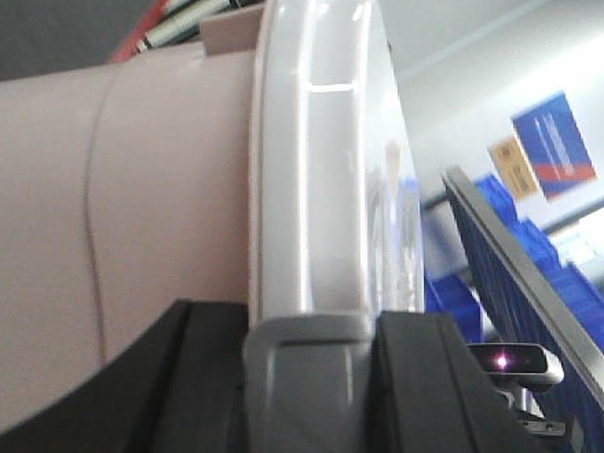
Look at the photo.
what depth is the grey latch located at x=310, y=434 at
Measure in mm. Maybe 93 millimetres.
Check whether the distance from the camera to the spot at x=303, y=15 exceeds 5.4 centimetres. Yes
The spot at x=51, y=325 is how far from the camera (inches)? Around 5.2 inches.
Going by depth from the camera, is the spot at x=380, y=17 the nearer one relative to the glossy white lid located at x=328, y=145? No
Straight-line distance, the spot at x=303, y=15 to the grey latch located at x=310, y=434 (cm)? It's about 7.4 centimetres.
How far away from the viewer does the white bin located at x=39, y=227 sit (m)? Approximately 0.129 metres.
